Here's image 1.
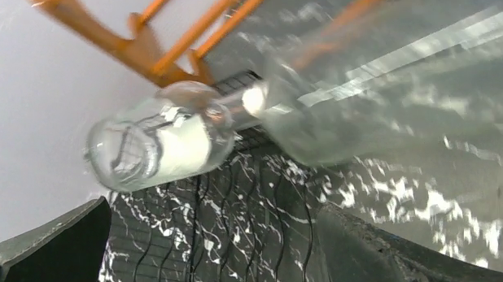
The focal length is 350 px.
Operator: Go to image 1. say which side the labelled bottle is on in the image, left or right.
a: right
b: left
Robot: b: left
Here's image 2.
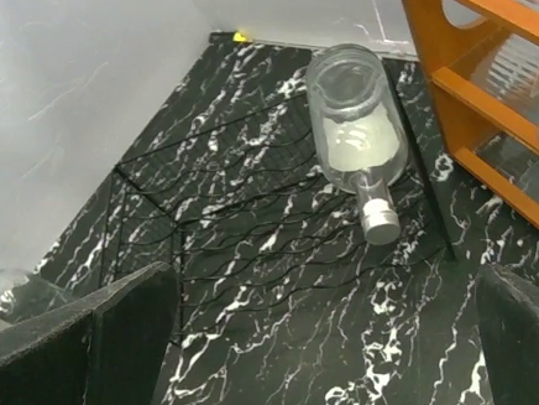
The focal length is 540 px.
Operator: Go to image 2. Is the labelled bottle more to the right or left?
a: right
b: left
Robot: a: right
